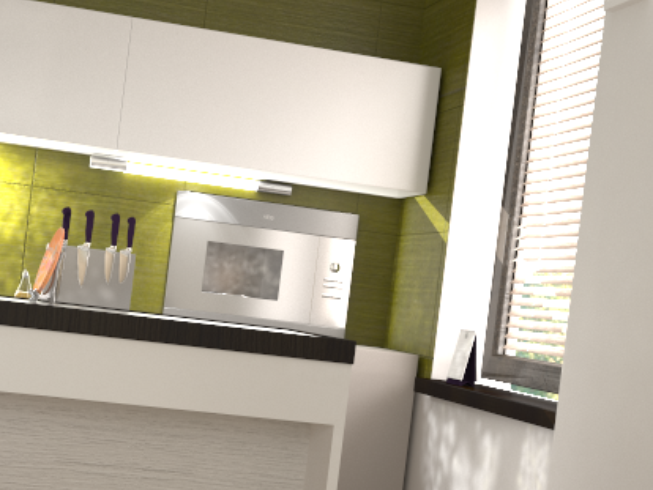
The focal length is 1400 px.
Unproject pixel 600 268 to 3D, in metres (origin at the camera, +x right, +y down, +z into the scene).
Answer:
(0.62, 0.05, 3.18)

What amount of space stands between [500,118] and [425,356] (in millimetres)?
819

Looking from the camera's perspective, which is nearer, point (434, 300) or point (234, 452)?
point (234, 452)

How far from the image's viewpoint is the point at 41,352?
118 inches

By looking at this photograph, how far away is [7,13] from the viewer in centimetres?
444

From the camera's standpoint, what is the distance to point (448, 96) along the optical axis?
4.74 m

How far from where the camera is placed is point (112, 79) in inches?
178

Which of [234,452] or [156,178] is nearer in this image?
[234,452]

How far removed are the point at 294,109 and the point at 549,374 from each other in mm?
1286

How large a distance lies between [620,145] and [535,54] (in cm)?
142

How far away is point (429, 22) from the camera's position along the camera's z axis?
505cm

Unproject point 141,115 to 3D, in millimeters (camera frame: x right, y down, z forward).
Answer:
(-601, -418, 4543)

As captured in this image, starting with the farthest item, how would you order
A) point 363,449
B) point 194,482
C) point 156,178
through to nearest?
point 156,178 > point 363,449 > point 194,482

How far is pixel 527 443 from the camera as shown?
3721mm

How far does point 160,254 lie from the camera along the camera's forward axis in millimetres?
4883

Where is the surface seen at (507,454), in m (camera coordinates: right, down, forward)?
(0.50, 0.58, 3.84)

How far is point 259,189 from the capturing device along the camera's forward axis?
494 centimetres

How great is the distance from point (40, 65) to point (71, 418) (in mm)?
1619

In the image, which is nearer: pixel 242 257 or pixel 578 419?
pixel 578 419

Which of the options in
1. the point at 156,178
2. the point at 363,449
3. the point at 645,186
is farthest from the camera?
the point at 156,178

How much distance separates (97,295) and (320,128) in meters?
0.94

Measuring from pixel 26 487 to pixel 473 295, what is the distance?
6.12 ft

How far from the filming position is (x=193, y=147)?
15.0ft
